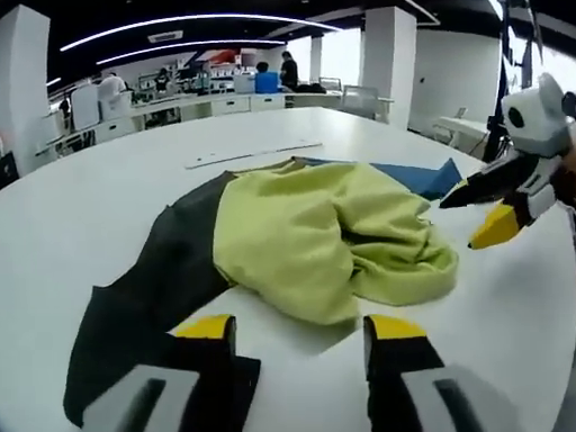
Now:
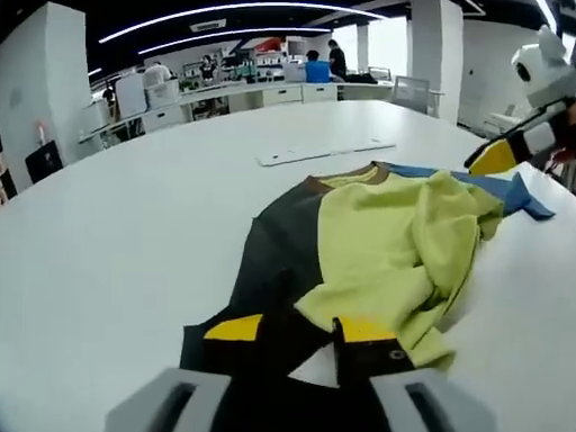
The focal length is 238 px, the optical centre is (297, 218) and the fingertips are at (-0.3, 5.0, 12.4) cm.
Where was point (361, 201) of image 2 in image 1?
[265, 188]
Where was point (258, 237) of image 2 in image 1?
[165, 223]
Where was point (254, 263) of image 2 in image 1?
[157, 243]
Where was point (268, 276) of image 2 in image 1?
[165, 252]
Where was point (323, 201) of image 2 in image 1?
[229, 191]
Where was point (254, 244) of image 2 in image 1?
[161, 228]
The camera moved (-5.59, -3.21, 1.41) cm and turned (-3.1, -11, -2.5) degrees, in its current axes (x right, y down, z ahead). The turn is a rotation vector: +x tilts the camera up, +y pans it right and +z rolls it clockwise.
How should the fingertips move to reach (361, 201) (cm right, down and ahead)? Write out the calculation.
Match in image 1: (265, 188)
Lens distortion: small
With the camera's turn undone = (265, 188) rotated by (3.1, 11, 2.5) degrees = (312, 175)
Disparity in x = 312 − 361 = -49 px
Pixels from centre = 312 − 297 = 15 px
Depth = (focal length × move right − pixels from centre × move ahead) ÷ disparity = (238 × (-5.59) − 15 × 1.41) ÷ (-49) = (-1330.42 − 21.15) ÷ (-49) = -1351.57 ÷ (-49) = 27.6 cm
Right of the camera ≈ 7.7 cm
Down from the camera ≈ -2.0 cm
Offset = (right, down, depth) − fingertips = (7.7, -2.0, 27.6) − (-0.3, 5.0, 12.4) = (8.0, -7.0, 15.2) cm
Would closing now pinch that exact spot? no
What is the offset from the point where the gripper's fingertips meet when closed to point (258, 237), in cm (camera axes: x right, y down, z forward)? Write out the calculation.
Match in image 1: (165, 223)
Lens distortion: too large to triangulate
Depth ≈ 23.3 cm
Right of the camera = (x − centre x) × depth ÷ focal length = (258 − 297) × 23.3 ÷ 238 = -3.8 cm
Down from the camera = (y − centre y) × depth ÷ focal length = (237 − 218) × 23.3 ÷ 238 = 1.9 cm
Offset = (right, down, depth) − fingertips = (-3.8, 1.9, 23.3) − (-0.3, 5.0, 12.4) = (-3.5, -3.1, 10.9) cm
Would closing now pinch that exact spot? no
